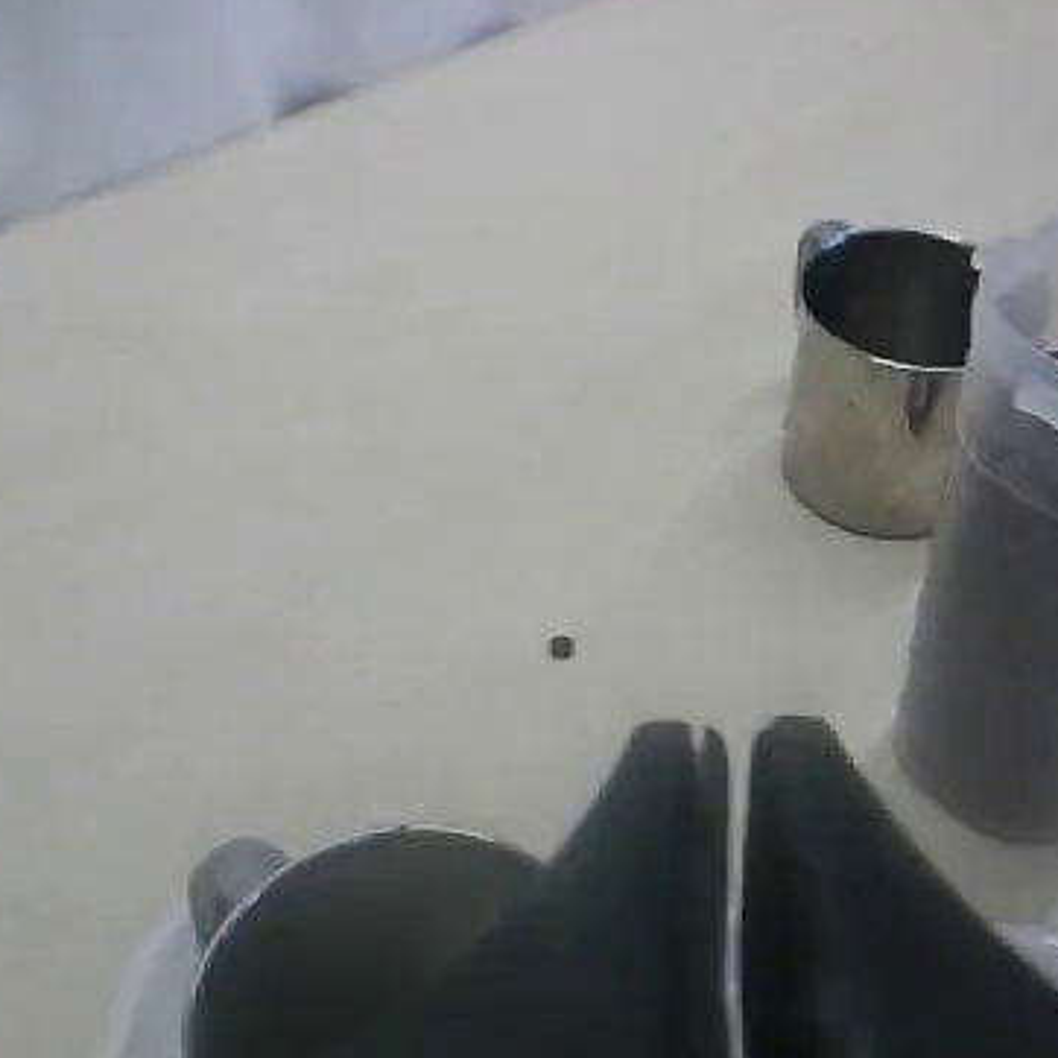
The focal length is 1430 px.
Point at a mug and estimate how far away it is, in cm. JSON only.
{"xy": [884, 293], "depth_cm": 52.8}
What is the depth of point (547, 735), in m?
0.458
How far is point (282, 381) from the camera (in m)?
0.591
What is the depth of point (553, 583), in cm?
50.9
